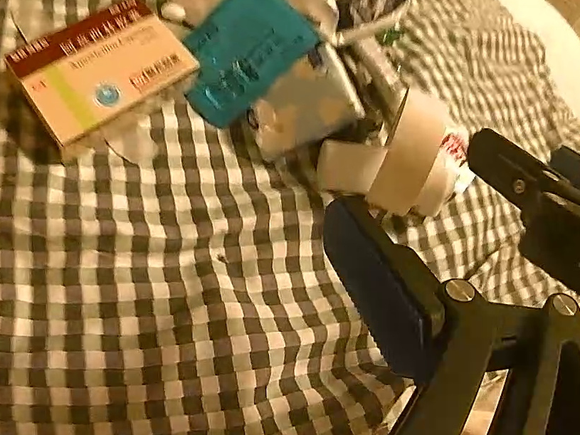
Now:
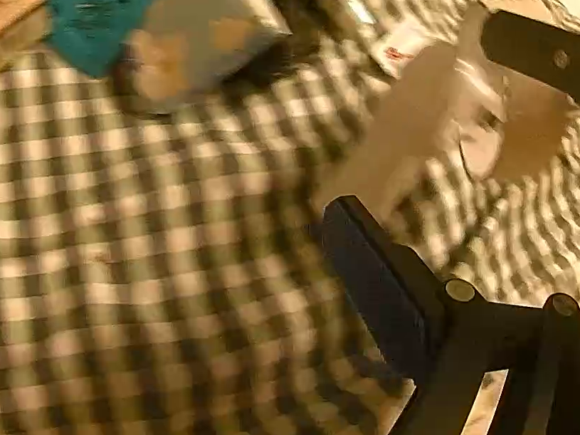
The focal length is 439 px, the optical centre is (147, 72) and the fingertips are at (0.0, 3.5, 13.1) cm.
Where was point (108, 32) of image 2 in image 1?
[236, 96]
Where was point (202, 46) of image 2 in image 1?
[309, 118]
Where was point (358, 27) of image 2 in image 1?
[405, 114]
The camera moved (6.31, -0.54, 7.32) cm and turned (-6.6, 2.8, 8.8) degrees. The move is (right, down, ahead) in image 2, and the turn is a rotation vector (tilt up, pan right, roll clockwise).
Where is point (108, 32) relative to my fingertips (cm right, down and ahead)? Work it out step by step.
Same point in image 1: (236, 96)
Lens distortion: small
Without the rotation = (236, 96) rotated by (6.6, -2.8, -8.8) degrees = (213, 33)
Shift in x = 213 - 108 = 105 px
Pixels from centre = 213 - 147 = 66 px
Depth = (focal length * move right - pixels from centre * move ahead) / shift = (439 * 6.31 - 66 * 7.32) / 105 = (2770.09 - 483.12) / 105 = 2286.97 / 105 = 21.8 cm
Right of the camera = (x - centre x) * depth / focal length = (108 - 147) * 21.8 / 439 = -1.9 cm
Down from the camera = (y - centre y) * depth / focal length = (32 - 72) * 21.8 / 439 = -2.0 cm
Offset = (right, down, depth) - fingertips = (-1.9, -2.0, 21.8) - (0.0, 3.5, 13.1) = (-1.9, -5.5, 8.7) cm
Between the fingers? no
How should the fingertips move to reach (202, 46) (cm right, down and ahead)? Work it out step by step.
Same point in image 1: (309, 118)
Lens distortion: too large to triangulate
Estimated depth: about 18.5 cm
Right of the camera = (x - centre x) * depth / focal length = (202 - 147) * 18.5 / 439 = 2.3 cm
Down from the camera = (y - centre y) * depth / focal length = (46 - 72) * 18.5 / 439 = -1.1 cm
Offset = (right, down, depth) - fingertips = (2.3, -1.1, 18.5) - (0.0, 3.5, 13.1) = (2.3, -4.6, 5.4) cm
Between the fingers? no
